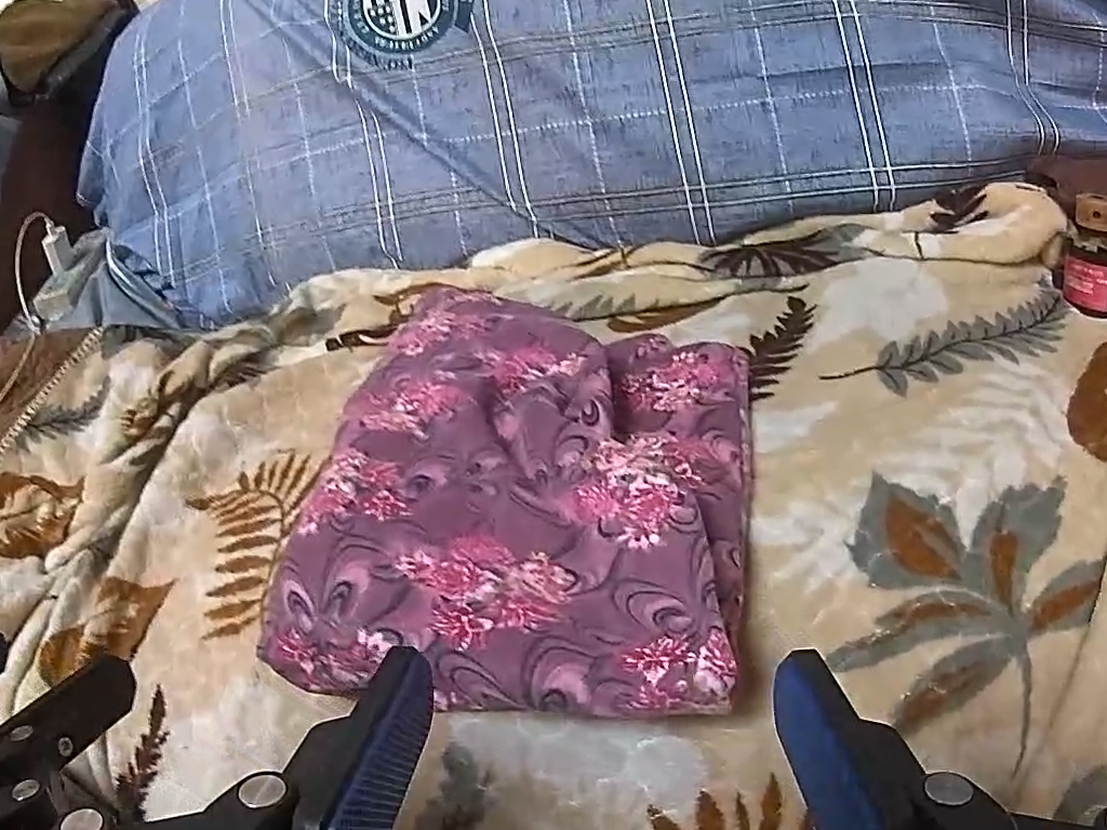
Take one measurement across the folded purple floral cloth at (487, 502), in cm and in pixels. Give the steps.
Real span ≈ 20.1 cm
Opposite edges: (310, 493), (746, 517)
Apparent span = √((746 - 310)² + (517 - 493)²) = 437 px
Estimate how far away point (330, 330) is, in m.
0.558
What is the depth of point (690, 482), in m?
0.305
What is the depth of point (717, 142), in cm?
48.0
